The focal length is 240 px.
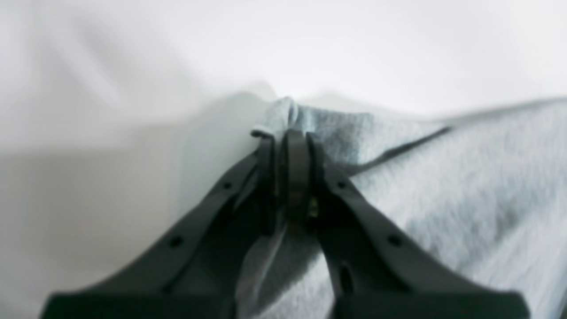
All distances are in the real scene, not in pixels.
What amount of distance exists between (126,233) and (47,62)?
0.08 metres

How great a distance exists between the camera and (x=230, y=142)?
0.392 ft

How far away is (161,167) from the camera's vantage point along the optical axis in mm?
112

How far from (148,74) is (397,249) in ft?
0.39

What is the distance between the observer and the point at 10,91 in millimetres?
95

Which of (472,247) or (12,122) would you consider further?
(472,247)

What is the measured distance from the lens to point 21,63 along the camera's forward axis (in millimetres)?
95

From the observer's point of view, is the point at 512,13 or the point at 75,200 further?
the point at 512,13

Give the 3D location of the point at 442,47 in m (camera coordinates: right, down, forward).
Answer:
(0.093, -0.069, 0.145)

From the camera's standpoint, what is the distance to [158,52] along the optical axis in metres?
0.11

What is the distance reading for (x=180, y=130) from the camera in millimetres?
113

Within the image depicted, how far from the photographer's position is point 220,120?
0.385 feet

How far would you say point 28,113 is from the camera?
0.320 feet

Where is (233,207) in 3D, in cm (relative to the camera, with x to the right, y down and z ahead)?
(-1.8, 1.5, 8.0)

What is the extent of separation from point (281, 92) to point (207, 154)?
0.160 feet

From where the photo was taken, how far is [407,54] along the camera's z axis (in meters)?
0.14

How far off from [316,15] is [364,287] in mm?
126

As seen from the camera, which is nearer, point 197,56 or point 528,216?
point 197,56

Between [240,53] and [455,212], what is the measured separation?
16.7 centimetres

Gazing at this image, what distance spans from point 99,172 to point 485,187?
22.7cm

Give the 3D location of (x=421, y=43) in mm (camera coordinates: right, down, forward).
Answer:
(79, -70, 141)
